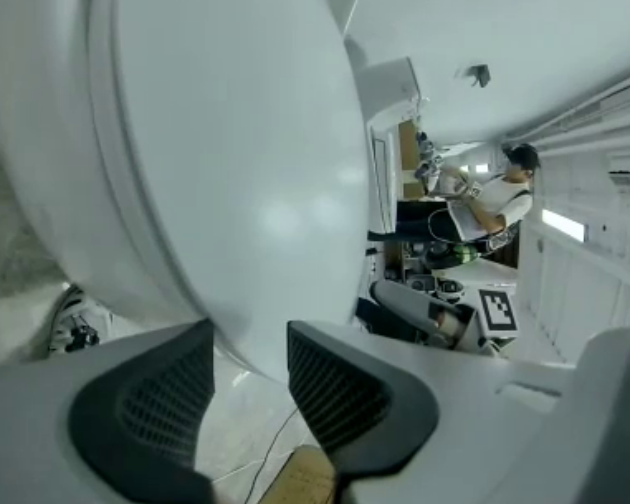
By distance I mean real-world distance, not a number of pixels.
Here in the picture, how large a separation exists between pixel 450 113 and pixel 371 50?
5.630ft

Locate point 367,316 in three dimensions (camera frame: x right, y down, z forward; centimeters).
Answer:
(6.5, 7.9, 31.6)

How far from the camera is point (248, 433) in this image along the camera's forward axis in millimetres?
927

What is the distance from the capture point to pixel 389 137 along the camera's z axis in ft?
3.216

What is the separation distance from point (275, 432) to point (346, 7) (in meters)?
1.527

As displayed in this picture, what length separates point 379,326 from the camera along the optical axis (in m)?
0.307

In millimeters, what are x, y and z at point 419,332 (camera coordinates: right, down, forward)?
(114, 89, 277)

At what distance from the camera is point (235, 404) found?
2.736ft

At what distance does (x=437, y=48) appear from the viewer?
983mm

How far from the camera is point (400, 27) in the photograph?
0.783 m

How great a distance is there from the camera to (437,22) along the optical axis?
754 millimetres

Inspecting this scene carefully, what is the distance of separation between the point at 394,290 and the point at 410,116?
1160 mm

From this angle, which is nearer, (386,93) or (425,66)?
(386,93)

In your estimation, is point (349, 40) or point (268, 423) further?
point (268, 423)

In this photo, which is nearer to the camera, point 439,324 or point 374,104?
point 439,324

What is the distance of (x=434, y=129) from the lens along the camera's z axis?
2.811 meters

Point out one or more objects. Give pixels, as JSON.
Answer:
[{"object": "lid", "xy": [220, 114]}]

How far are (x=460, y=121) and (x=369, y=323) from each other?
10.537ft
